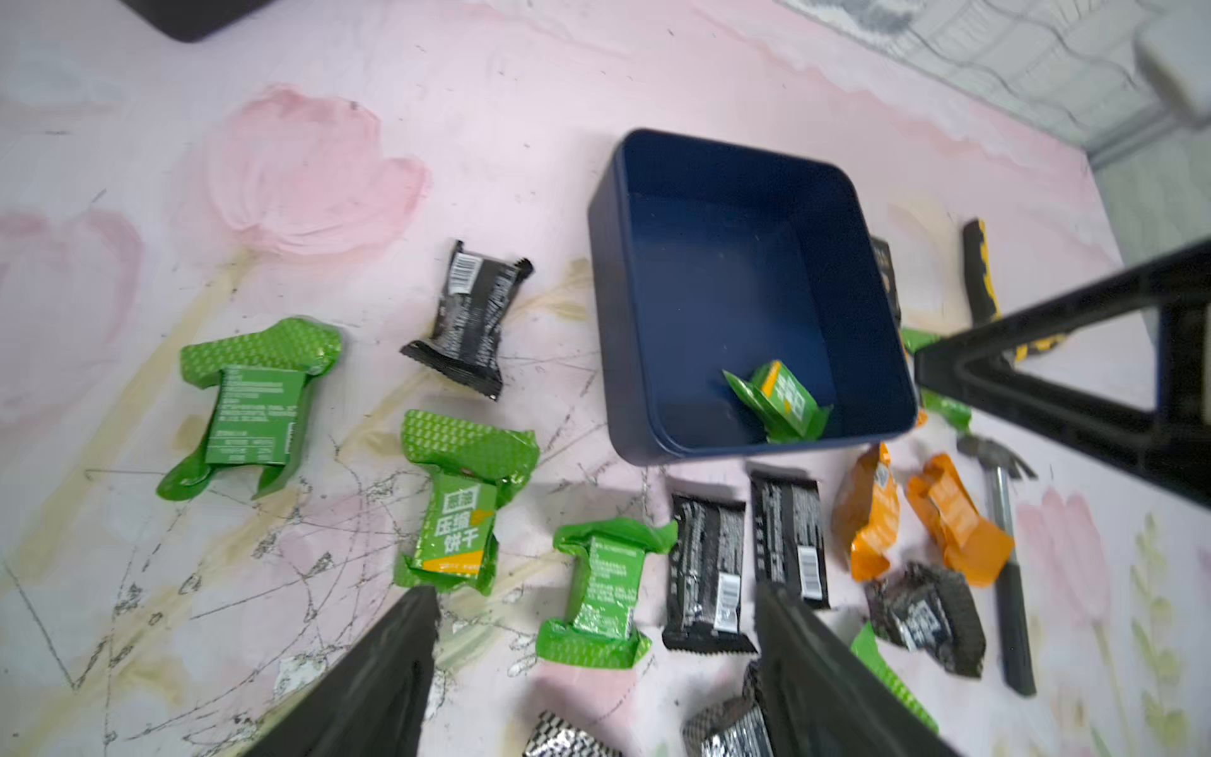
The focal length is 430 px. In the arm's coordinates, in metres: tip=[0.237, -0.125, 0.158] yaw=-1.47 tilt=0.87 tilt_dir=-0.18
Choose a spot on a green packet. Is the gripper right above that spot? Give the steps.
Green packet: pixel (595, 639)
Where the gripper would land: (512, 569)
Gap right in the picture: about 0.040 m
Gap up in the picture: about -0.029 m
Picture right, in the arm's axes = (cos(yaw), sin(yaw)) = (cos(-1.47), sin(-1.47)) = (0.101, -0.995)
Picture up, in the arm's axes = (-sin(yaw), cos(yaw)) = (0.995, 0.101)
Move = gap right * picture right + gap up * picture up = 0.040 * (0.101, -0.995) + (-0.029) * (0.995, 0.101) = (-0.025, -0.043) m
New position = tip + move = (0.237, -0.125) + (-0.025, -0.043) = (0.212, -0.168) m
Length of the move = sqrt((-0.025)^2 + (-0.043)^2) = 0.050 m
Lined up (within 0.02 m)? 0.050 >= 0.02, so no
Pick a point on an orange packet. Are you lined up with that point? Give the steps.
Orange packet: pixel (864, 513)
Where the gripper would land: (512, 569)
Gap right in the picture: about 0.212 m
Gap up in the picture: about 0.027 m
Picture right, in the arm's axes = (cos(yaw), sin(yaw)) = (cos(-1.47), sin(-1.47)) = (0.101, -0.995)
Picture up, in the arm's axes = (-sin(yaw), cos(yaw)) = (0.995, 0.101)
Move = gap right * picture right + gap up * picture up = 0.212 * (0.101, -0.995) + 0.027 * (0.995, 0.101) = (0.048, -0.208) m
New position = tip + move = (0.237, -0.125) + (0.048, -0.208) = (0.285, -0.333) m
Length of the move = sqrt(0.048^2 + (-0.208)^2) = 0.213 m
Lined up (within 0.02 m)? 0.213 >= 0.02, so no
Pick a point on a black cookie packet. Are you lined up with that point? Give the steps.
Black cookie packet: pixel (481, 279)
Where the gripper would land: (512, 569)
Gap right in the picture: about -0.030 m
Gap up in the picture: about 0.139 m
Picture right, in the arm's axes = (cos(yaw), sin(yaw)) = (cos(-1.47), sin(-1.47)) = (0.101, -0.995)
Picture up, in the arm's axes = (-sin(yaw), cos(yaw)) = (0.995, 0.101)
Move = gap right * picture right + gap up * picture up = -0.030 * (0.101, -0.995) + 0.139 * (0.995, 0.101) = (0.135, 0.044) m
New position = tip + move = (0.237, -0.125) + (0.135, 0.044) = (0.372, -0.081) m
Length of the move = sqrt(0.135^2 + 0.044^2) = 0.142 m
Lined up (within 0.02 m)? 0.142 >= 0.02, so no
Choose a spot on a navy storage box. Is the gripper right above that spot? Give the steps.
Navy storage box: pixel (738, 279)
Where the gripper would land: (512, 569)
Gap right in the picture: about 0.156 m
Gap up in the picture: about 0.186 m
Picture right, in the arm's axes = (cos(yaw), sin(yaw)) = (cos(-1.47), sin(-1.47)) = (0.101, -0.995)
Picture up, in the arm's axes = (-sin(yaw), cos(yaw)) = (0.995, 0.101)
Move = gap right * picture right + gap up * picture up = 0.156 * (0.101, -0.995) + 0.186 * (0.995, 0.101) = (0.201, -0.136) m
New position = tip + move = (0.237, -0.125) + (0.201, -0.136) = (0.438, -0.261) m
Length of the move = sqrt(0.201^2 + (-0.136)^2) = 0.243 m
Lined up (within 0.02 m)? 0.243 >= 0.02, so no
